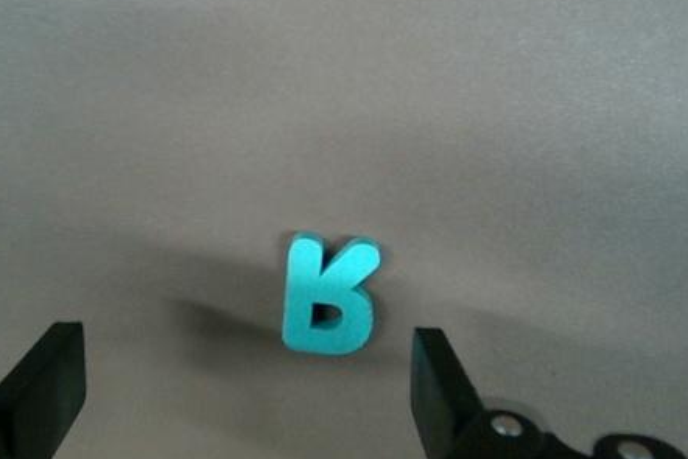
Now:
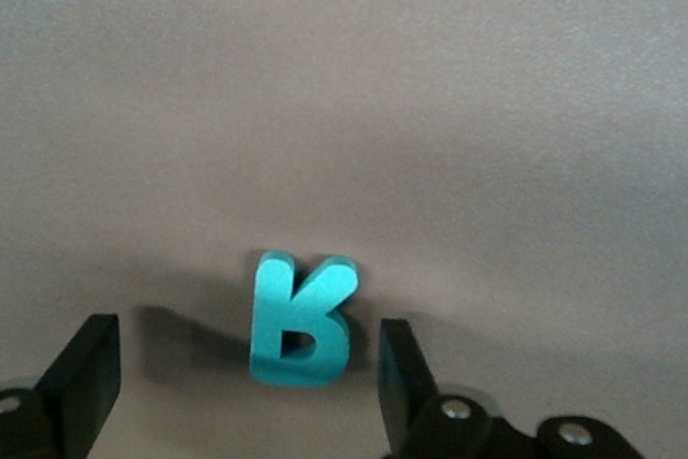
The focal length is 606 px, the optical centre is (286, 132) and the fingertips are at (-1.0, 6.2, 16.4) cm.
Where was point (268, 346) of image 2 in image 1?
[299, 317]
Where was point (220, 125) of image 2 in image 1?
[256, 120]
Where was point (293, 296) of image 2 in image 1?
[322, 272]
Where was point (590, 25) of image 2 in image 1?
[590, 30]
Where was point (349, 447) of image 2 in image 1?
[373, 410]
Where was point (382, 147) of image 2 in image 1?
[402, 139]
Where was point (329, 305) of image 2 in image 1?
[354, 281]
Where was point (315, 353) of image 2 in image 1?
[342, 324]
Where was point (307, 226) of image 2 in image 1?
[334, 210]
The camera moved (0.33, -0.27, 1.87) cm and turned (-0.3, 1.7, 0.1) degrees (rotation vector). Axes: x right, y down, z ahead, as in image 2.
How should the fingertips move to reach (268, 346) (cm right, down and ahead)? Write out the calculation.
Same point in image 1: (299, 317)
Lens distortion: small
Without the rotation = (299, 317) rotated by (0.3, -1.7, -0.1) degrees = (281, 313)
Disparity in y = 313 - 346 = -33 px
Pixels from centre = 313 - 132 = 181 px
Depth = (focal length · move down - pixels from centre · move ahead) / disparity = (606 · (-0.27) - 181 · 1.87) / (-33) = (-163.62 - 338.47) / (-33) = -502.09 / (-33) = 15.2 cm
Right of the camera = (x - centre x) · depth / focal length = (268 - 286) · 15.2 / 606 = -0.5 cm
Down from the camera = (y - centre y) · depth / focal length = (346 - 132) · 15.2 / 606 = 5.4 cm
Offset = (right, down, depth) - fingertips = (-0.5, 5.4, 15.2) - (-1.0, 6.2, 16.4) = (0.5, -0.8, -1.2) cm
Is that point where the fingertips would close? yes
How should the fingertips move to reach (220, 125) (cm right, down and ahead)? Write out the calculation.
Same point in image 1: (256, 120)
Lens distortion: small
Without the rotation = (256, 120) rotated by (0.3, -1.7, -0.1) degrees = (238, 117)
Disparity in x = 238 - 220 = 18 px
Pixels from centre = 238 - 286 = -48 px
Depth = (focal length · move right - pixels from centre · move ahead) / disparity = (606 · 0.33 - (-48) · 1.87) / 18 = (199.98 - (-89.76)) / 18 = 289.74 / 18 = 16.1 cm
Right of the camera = (x - centre x) · depth / focal length = (220 - 286) · 16.1 / 606 = -1.8 cm
Down from the camera = (y - centre y) · depth / focal length = (125 - 132) · 16.1 / 606 = -0.2 cm
Offset = (right, down, depth) - fingertips = (-1.8, -0.2, 16.1) - (-1.0, 6.2, 16.4) = (-0.8, -6.4, -0.3) cm
Is that point where the fingertips would close? no
